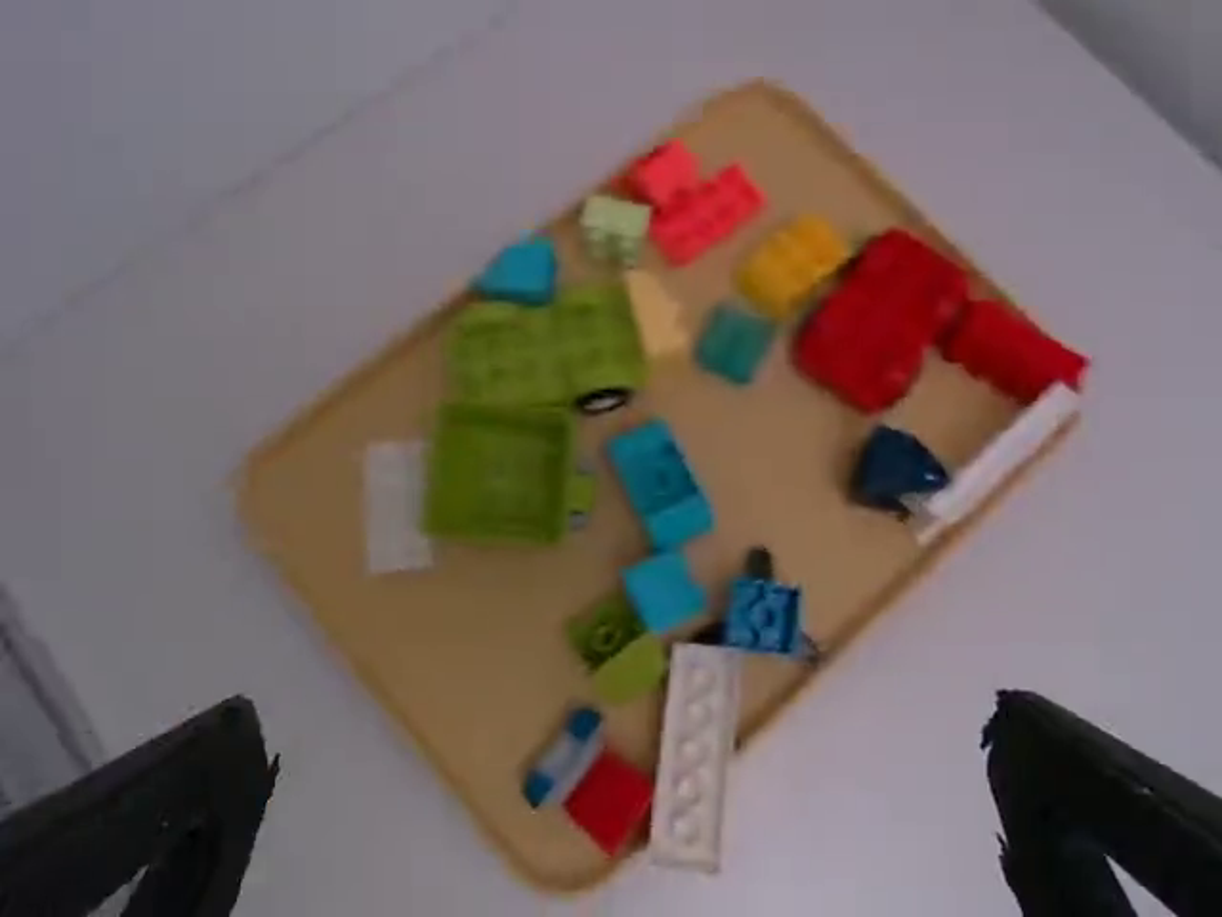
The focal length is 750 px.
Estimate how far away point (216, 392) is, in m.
0.392
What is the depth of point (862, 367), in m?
0.372
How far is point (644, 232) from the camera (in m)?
0.387
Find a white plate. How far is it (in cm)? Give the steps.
Position in the image: (695, 757)
Edges: (681, 867), (709, 647)
Apparent size = sqrt((709 - 681)^2 + (867 - 647)^2) = 222 px
Actual size ≈ 9.4 cm
Distance = focal length * actual size / apparent size = 750 * 9.4 / 222 = 31.8 cm
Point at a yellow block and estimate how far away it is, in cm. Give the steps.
Position in the image: (793, 264)
Edges: (752, 303), (832, 223)
Apparent size = sqrt((832 - 752)^2 + (303 - 223)^2) = 113 px
Actual size ≈ 6.1 cm
Distance = focal length * actual size / apparent size = 750 * 6.1 / 113 = 40.5 cm
